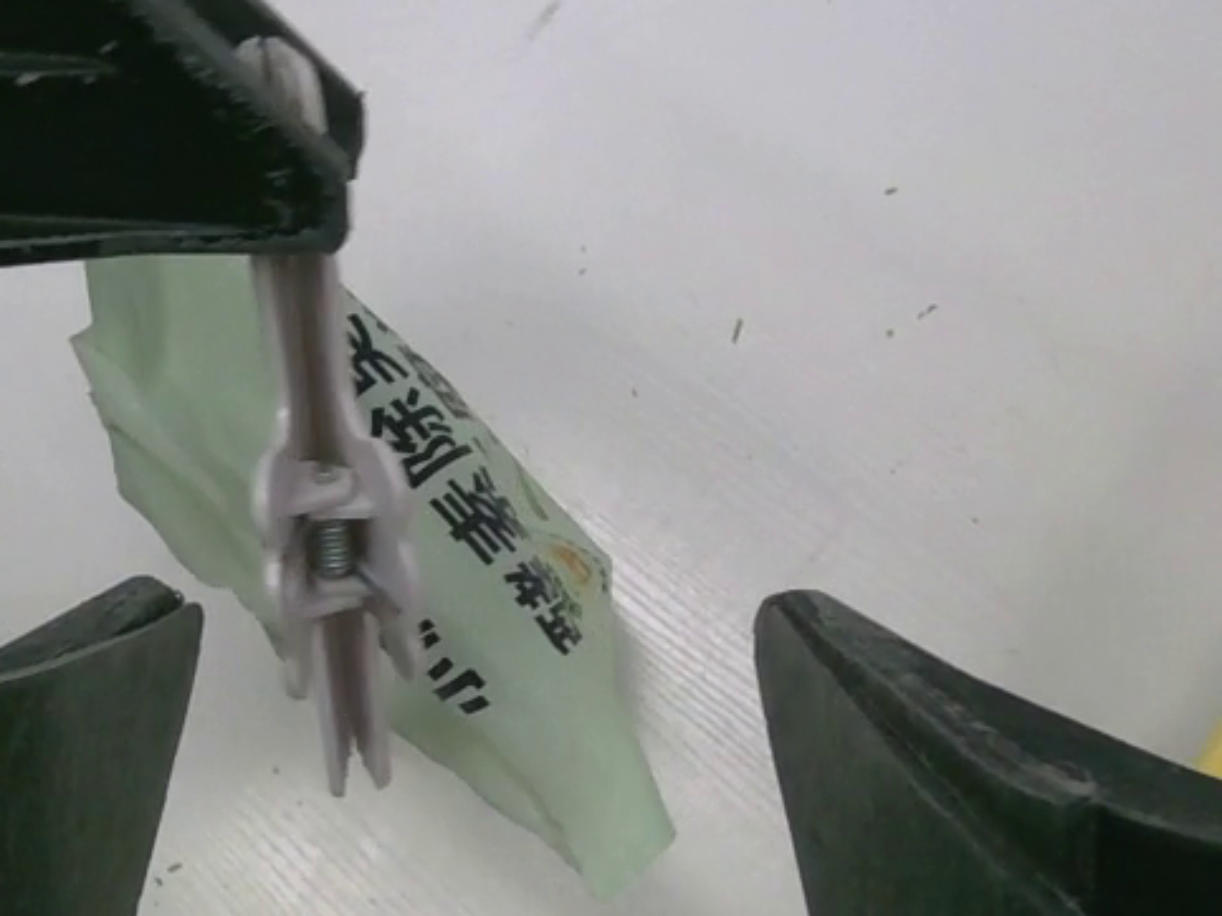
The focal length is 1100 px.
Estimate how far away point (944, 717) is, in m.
0.096
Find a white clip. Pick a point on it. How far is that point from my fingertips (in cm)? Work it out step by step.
Where the fingertips would meet: at (472, 602), depth ~ 14.9 cm
White clip: at (330, 487), depth ~ 17.2 cm
Ahead = object depth - fingertip depth = 17.2 - 14.9 = 2.3 cm
Right of the fingertips ~ -2.3 cm
Down from the fingertips ~ -1.5 cm
Straight-line distance = sqrt(ahead**2 + right**2 + down**2) = sqrt(2.3**2 + (-2.3)**2 + (-1.5)**2) = 3.6 cm
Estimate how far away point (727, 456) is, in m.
0.447
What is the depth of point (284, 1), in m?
0.589
